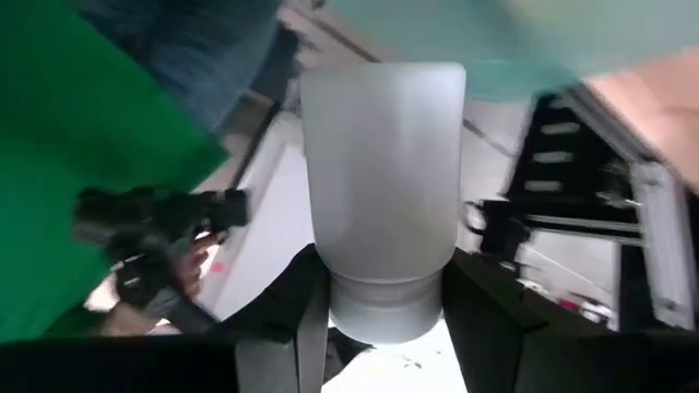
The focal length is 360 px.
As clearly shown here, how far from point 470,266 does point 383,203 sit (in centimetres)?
3.0

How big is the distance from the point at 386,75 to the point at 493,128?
7.416 feet

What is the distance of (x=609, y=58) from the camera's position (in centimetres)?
12.7

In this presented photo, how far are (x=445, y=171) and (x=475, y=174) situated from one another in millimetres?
3001

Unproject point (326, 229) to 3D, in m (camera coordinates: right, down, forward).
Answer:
(-0.007, 0.008, 0.083)

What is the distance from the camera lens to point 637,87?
0.22 meters

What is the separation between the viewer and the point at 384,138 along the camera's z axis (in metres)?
0.07

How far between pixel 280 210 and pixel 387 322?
2949 millimetres

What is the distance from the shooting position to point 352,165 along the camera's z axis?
0.241 feet

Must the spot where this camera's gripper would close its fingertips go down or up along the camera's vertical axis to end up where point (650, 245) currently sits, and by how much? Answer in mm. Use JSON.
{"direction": "down", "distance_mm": 25}

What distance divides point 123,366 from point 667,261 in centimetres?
40.6

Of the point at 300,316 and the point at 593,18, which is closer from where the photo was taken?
the point at 300,316

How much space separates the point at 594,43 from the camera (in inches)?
5.11

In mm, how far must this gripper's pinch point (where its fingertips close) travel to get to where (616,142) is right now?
269

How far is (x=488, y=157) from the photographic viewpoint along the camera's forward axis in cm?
249.4

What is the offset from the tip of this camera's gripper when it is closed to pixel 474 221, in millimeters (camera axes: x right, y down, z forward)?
(185, 21, 469)

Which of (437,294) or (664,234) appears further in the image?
(664,234)

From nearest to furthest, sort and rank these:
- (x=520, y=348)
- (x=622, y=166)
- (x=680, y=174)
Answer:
(x=520, y=348) → (x=680, y=174) → (x=622, y=166)

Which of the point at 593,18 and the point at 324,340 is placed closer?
the point at 324,340

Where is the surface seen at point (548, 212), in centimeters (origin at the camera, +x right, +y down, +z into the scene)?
(25.4, 2.0, 46.2)

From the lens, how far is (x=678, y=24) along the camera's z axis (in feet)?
0.37

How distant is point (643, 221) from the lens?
1.030ft

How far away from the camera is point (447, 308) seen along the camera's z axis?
0.09m

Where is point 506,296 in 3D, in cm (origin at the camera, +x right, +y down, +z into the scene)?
(3.0, 2.0, 7.0)

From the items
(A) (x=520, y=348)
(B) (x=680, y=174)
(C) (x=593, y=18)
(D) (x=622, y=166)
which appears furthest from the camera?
(D) (x=622, y=166)

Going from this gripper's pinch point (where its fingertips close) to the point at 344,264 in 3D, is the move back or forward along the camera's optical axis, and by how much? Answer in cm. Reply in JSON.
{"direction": "back", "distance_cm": 2.7}

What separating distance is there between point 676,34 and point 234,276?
305.5cm
